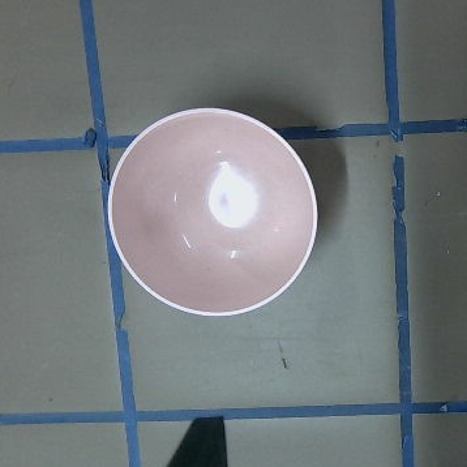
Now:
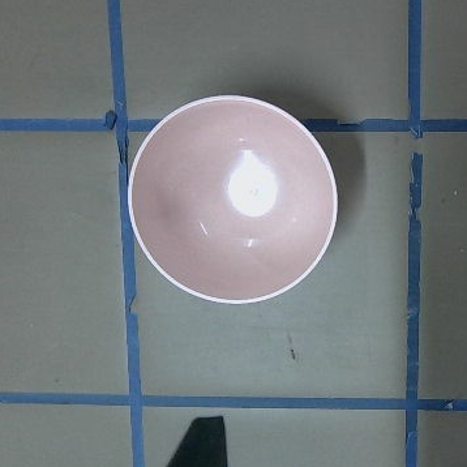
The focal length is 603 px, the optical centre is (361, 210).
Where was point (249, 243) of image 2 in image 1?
[233, 254]
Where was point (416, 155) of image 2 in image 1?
[397, 158]
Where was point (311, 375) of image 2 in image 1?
[303, 383]
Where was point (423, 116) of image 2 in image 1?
[402, 119]
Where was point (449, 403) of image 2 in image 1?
[443, 406]
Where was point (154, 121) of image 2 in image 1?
[132, 137]
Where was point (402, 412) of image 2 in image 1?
[397, 417]
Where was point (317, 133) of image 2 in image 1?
[295, 142]
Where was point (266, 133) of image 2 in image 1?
[245, 144]
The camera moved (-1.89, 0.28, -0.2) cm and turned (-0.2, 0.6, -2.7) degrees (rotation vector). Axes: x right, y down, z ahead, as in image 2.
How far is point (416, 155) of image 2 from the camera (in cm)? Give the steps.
Match in image 1: (397, 158)
Lens distortion: small
Corrected for the turn = (397, 158) rotated by (0.2, -0.6, 2.7) degrees = (393, 158)
Parallax in x = 393 - 416 = -23 px
Pixels from centre = 393 - 361 = 32 px
Depth = (focal length × move right - pixels from centre × move ahead) / parallax = (603 × (-1.89) - 32 × (-0.2)) / (-23) = (-1139.67 - (-6.4)) / (-23) = -1133.27 / (-23) = 49.3 cm
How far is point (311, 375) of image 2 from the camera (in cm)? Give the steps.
Match in image 1: (303, 383)
Lens distortion: small
Corrected for the turn = (303, 383) rotated by (0.2, -0.6, 2.7) degrees = (289, 378)
Parallax in x = 289 - 311 = -22 px
Pixels from centre = 289 - 361 = -72 px
Depth = (focal length × move right - pixels from centre × move ahead) / parallax = (603 × (-1.89) - (-72) × (-0.2)) / (-22) = (-1139.67 - 14.4) / (-22) = -1154.07 / (-22) = 52.5 cm
